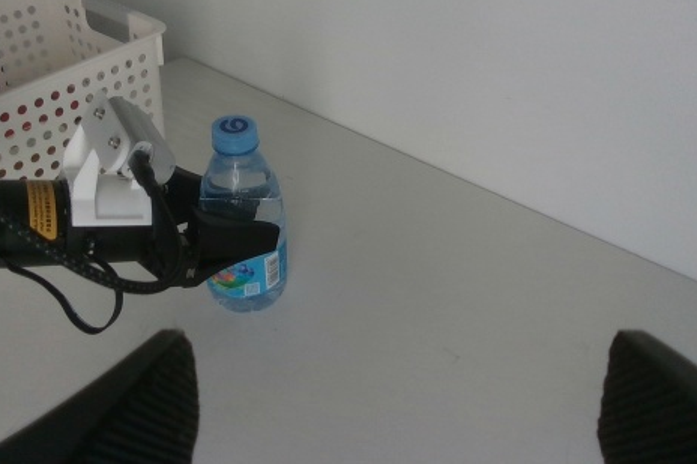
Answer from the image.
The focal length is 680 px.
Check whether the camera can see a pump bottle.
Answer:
no
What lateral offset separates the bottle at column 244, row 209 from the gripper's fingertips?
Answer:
From here, 9.8 cm left.
